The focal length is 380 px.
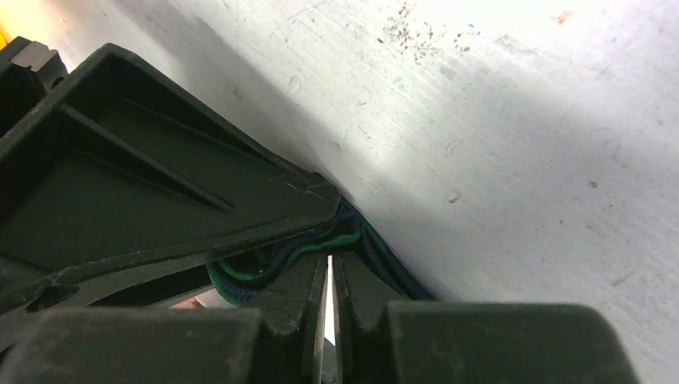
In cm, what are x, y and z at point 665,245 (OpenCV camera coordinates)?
(6.0, 1.0, 6.9)

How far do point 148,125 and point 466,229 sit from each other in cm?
9.5

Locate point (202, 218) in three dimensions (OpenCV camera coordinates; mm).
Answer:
(-38, 7, 106)

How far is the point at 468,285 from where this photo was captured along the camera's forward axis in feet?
0.387

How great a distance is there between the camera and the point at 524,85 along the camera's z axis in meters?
0.067

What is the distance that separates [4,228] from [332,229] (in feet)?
0.286

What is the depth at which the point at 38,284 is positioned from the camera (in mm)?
76

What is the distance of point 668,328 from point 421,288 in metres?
0.068

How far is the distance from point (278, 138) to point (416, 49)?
2.70 inches

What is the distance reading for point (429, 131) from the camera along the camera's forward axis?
88 mm

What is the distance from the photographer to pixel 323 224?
0.124 m

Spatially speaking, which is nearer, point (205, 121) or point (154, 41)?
point (205, 121)

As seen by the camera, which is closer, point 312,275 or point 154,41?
point 312,275

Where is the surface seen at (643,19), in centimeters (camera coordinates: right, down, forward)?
(4.1, -2.3, 5.1)

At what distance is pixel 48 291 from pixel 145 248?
0.075 feet

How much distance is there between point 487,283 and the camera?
0.364 ft

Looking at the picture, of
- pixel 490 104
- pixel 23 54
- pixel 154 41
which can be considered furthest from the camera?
pixel 154 41

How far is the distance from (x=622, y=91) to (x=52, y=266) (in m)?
0.118

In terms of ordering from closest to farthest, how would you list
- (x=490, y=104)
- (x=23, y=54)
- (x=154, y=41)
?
(x=490, y=104) → (x=23, y=54) → (x=154, y=41)

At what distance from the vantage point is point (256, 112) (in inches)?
5.17

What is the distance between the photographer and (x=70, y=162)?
99 millimetres

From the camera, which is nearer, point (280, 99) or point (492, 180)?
point (492, 180)

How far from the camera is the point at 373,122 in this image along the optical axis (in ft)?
0.320
